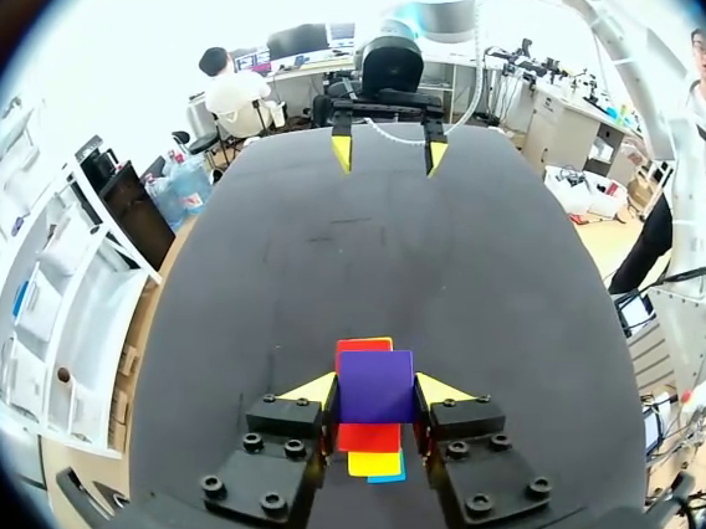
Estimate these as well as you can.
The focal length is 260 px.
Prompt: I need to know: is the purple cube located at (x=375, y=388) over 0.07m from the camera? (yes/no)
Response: Yes.

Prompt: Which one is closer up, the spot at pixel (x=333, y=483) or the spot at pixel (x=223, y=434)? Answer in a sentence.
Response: Of the spot at pixel (x=333, y=483) and the spot at pixel (x=223, y=434), the shallower in depth is the spot at pixel (x=333, y=483).

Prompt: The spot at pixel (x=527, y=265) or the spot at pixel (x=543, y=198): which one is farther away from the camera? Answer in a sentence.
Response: From the camera's viewpoint, the farther of the spot at pixel (x=527, y=265) and the spot at pixel (x=543, y=198) is the spot at pixel (x=543, y=198).

